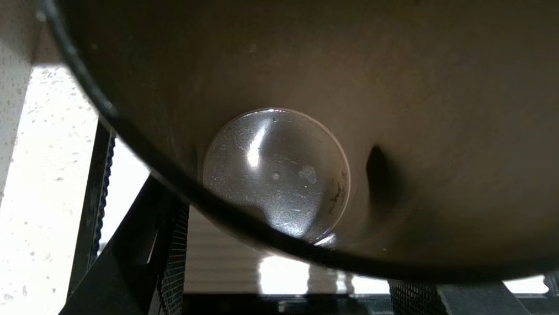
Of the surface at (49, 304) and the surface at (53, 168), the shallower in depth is the surface at (49, 304).
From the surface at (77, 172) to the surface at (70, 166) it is 0.7 centimetres.
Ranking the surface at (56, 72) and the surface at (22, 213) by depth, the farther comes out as the surface at (56, 72).
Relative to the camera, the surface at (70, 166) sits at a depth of 22.8 centimetres.
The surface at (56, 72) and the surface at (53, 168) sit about 7.9 centimetres from each other.
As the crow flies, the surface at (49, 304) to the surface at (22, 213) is 6.2 centimetres.
